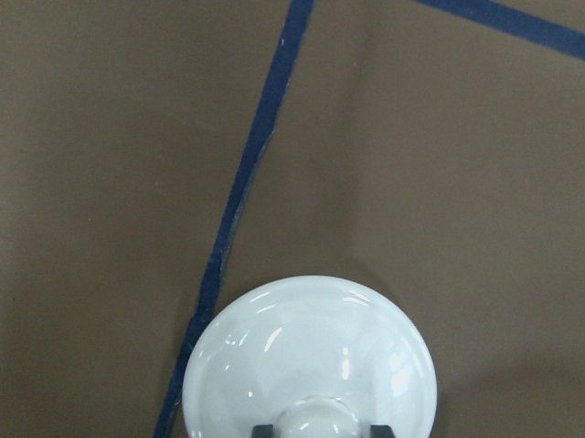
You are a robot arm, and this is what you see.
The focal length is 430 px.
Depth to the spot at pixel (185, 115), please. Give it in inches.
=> About 7.2 inches.
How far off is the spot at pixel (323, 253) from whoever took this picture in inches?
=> Estimated at 7.4 inches.
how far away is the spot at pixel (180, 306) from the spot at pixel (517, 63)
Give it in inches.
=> roughly 7.0 inches
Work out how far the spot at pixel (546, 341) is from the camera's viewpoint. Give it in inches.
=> Roughly 7.4 inches from the viewpoint.
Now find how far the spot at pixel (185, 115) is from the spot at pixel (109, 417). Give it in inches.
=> approx 5.9 inches
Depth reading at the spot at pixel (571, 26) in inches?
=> The camera is 6.7 inches from the spot at pixel (571, 26).
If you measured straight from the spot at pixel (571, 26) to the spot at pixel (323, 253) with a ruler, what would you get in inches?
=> approx 5.4 inches
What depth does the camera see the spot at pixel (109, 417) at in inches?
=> The depth is 8.1 inches.
